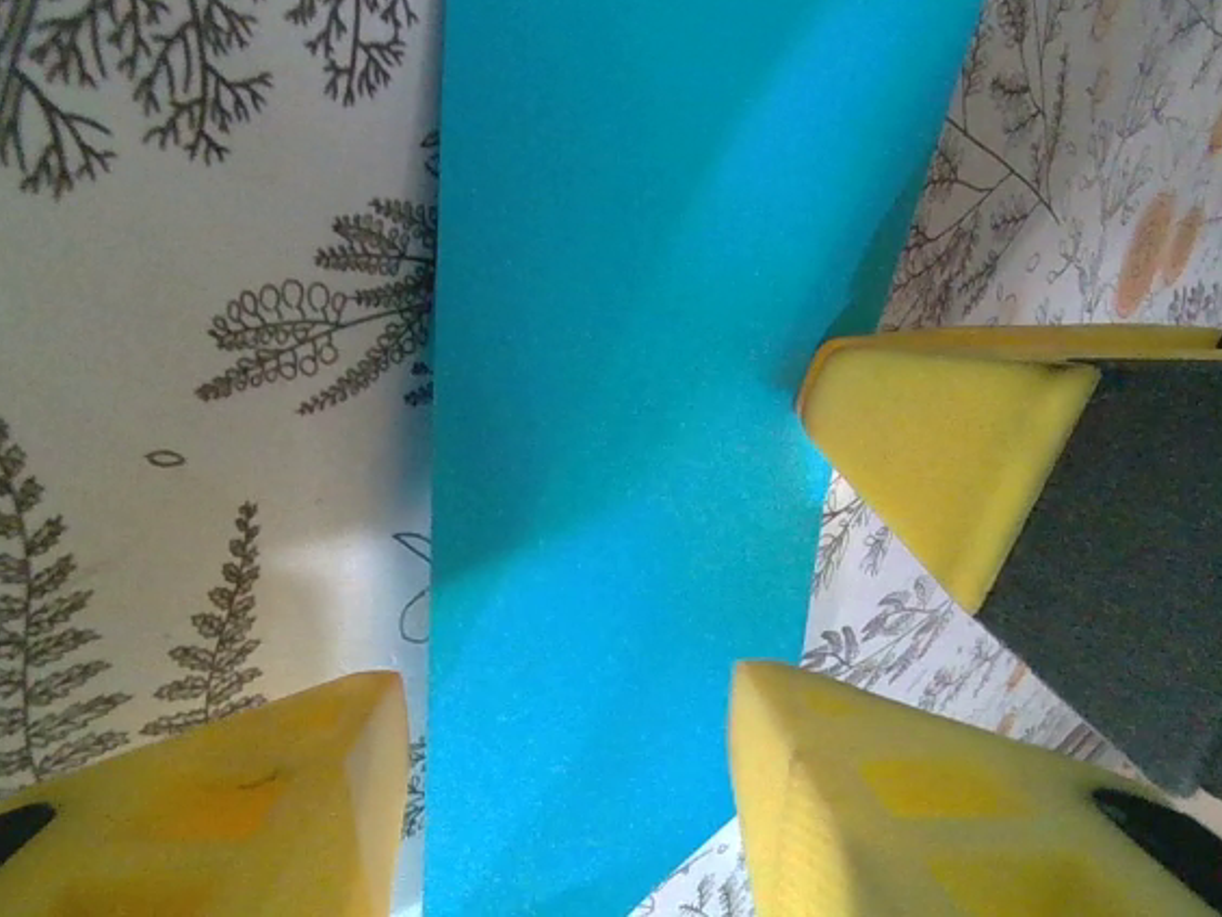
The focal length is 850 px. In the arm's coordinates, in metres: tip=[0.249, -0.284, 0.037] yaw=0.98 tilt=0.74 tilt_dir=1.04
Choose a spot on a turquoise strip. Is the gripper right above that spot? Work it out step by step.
Turquoise strip: pixel (655, 313)
Going straight down, the gripper lands at: (461, 623)
Gap right in the image ≈ 0.033 m
Gap up in the image ≈ 0.034 m
Image right, in the arm's axes = (cos(yaw), sin(yaw)) = (cos(0.98), sin(0.98)) = (0.557, 0.830)
Image up, in the arm's axes = (-sin(yaw), cos(yaw)) = (-0.830, 0.557)
Move = gap right × image right + gap up × image up = 0.033 × (0.557, 0.830) + 0.034 × (-0.830, 0.557) = (-0.010, 0.046) m
Goal = tip + move = (0.249, -0.284) + (-0.010, 0.046) = (0.239, -0.238) m
Distance to move = √((-0.010)² + 0.046²) = 0.047 m
Lined up (within 0.02 m)? 0.047 ≥ 0.02, so no
